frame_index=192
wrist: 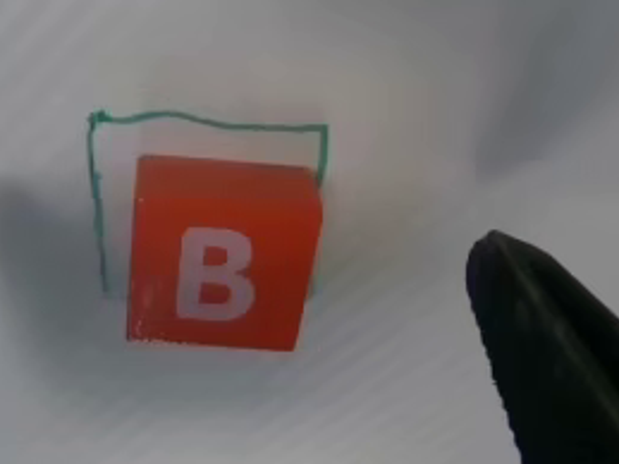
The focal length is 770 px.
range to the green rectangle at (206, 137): 131 mm
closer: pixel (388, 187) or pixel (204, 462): Pixel (388, 187)
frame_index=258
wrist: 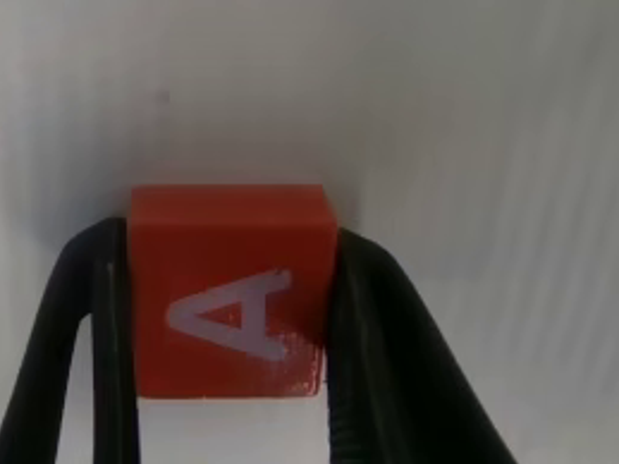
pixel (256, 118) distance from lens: 115 mm
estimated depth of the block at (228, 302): 109 mm
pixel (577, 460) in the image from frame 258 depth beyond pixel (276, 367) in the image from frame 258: 39 mm
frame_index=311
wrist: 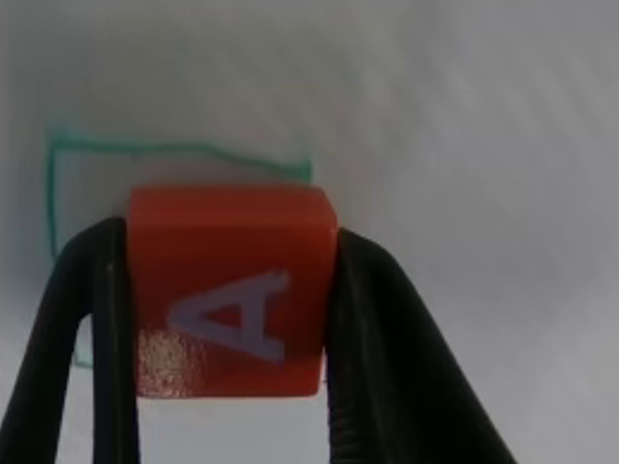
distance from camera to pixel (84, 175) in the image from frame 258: 113 mm
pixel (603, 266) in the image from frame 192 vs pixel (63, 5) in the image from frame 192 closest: Pixel (63, 5) in the image from frame 192
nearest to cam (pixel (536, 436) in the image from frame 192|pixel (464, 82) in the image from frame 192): Pixel (536, 436) in the image from frame 192
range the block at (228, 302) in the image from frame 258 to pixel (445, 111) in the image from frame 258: 42 mm
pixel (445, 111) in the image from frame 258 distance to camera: 120 mm
